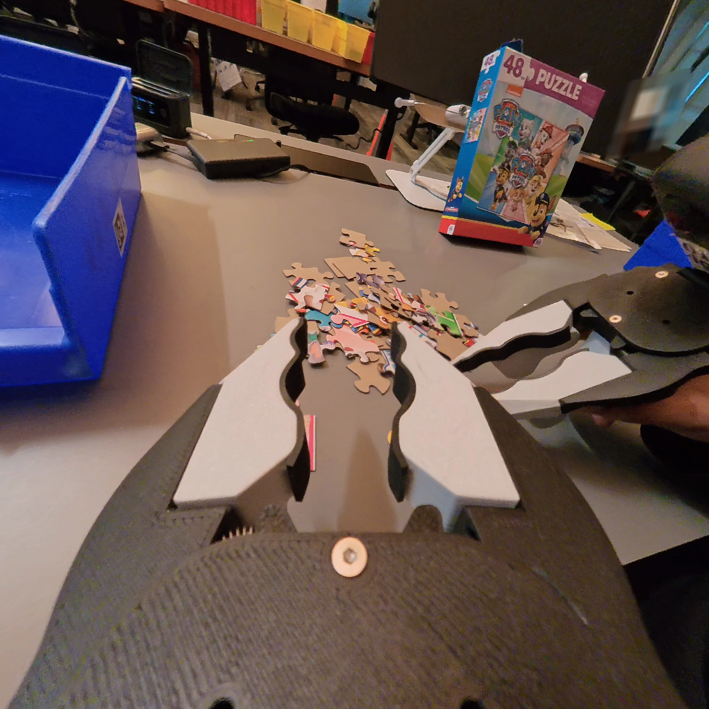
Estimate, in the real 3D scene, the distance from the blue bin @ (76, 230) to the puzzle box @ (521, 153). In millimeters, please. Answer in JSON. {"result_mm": 512}
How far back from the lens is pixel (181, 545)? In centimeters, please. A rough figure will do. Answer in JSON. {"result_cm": 5}
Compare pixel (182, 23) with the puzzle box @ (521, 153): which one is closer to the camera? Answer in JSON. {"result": "puzzle box @ (521, 153)"}
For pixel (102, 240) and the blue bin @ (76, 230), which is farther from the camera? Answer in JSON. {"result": "pixel (102, 240)"}
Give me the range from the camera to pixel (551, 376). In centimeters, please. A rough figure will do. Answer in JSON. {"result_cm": 19}
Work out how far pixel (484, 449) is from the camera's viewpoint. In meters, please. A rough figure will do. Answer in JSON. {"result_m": 0.07}
